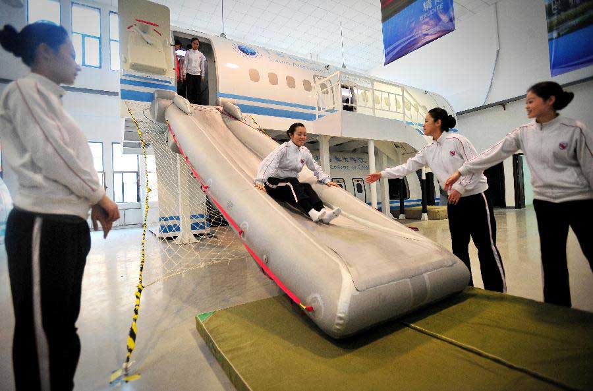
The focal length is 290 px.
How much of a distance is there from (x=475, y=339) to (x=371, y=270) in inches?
22.4

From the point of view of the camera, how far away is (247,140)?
378 centimetres

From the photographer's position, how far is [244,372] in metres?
1.25

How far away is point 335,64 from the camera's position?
36.0 feet

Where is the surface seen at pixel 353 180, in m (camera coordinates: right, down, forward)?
(1.62, -0.43, 8.11)

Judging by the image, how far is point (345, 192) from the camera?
2811 millimetres

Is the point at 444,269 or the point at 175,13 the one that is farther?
the point at 175,13

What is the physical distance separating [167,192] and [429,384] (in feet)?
16.8

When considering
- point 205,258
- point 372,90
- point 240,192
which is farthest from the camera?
point 372,90

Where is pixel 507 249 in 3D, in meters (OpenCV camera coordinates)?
(2.62, 0.67, 3.54)

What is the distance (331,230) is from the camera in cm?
230

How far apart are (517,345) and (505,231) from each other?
14.3 feet

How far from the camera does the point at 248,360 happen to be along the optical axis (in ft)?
4.43

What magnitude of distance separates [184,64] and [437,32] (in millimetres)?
3807

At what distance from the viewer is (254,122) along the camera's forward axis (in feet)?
14.5

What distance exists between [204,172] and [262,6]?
704 cm

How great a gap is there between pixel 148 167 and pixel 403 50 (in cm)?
318

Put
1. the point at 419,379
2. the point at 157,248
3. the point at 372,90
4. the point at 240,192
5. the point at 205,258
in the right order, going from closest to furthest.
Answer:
the point at 419,379
the point at 240,192
the point at 205,258
the point at 157,248
the point at 372,90

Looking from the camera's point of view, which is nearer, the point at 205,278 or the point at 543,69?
the point at 543,69

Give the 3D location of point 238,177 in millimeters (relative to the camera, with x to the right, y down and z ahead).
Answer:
(-497, -153, 2461)

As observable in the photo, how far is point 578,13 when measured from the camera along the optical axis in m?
1.14

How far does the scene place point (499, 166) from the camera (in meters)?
1.89
